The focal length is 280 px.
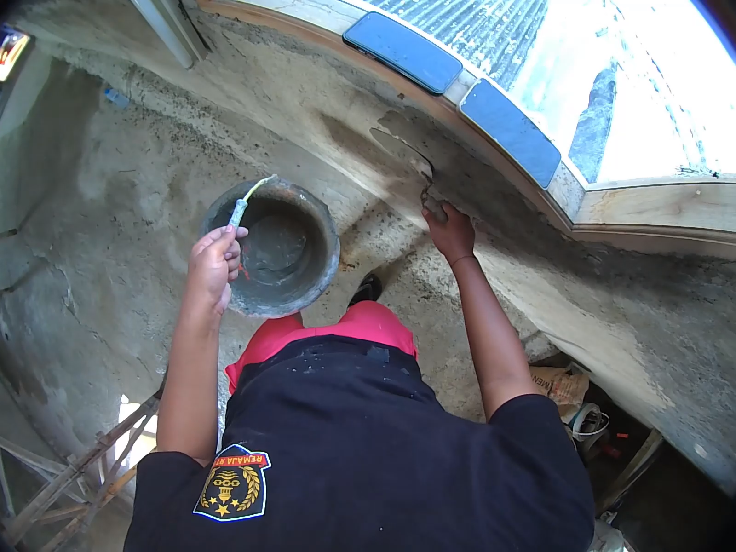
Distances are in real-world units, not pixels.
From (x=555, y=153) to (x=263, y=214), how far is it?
2.154ft

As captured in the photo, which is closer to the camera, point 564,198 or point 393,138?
point 564,198

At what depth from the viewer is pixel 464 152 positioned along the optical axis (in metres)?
0.391

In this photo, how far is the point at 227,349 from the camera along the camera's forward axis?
132.6 cm

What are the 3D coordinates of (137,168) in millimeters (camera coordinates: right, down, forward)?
(-1250, -603, 1083)

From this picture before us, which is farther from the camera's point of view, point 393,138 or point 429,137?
point 393,138

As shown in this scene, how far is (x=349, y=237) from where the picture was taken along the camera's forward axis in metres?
1.325

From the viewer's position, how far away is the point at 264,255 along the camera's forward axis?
0.700 m

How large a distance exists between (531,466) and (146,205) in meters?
1.742

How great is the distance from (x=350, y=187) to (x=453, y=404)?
4.364ft

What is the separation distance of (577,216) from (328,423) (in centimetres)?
44.0

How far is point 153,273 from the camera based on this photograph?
119.8cm

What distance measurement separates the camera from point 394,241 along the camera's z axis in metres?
1.317

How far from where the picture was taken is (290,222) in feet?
2.301

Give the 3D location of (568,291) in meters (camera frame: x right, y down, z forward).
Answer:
(0.514, 0.038, 0.593)

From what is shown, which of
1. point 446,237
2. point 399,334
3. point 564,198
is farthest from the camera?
point 399,334

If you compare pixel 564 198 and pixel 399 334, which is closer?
pixel 564 198

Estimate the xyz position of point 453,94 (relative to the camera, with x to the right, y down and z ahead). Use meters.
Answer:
(0.114, -0.235, 0.301)

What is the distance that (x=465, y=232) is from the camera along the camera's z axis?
0.533m

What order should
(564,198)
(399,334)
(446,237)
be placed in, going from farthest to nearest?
(399,334), (446,237), (564,198)

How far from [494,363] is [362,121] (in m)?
0.513

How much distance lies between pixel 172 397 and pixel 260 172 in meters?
1.169

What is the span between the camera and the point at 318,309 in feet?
4.405
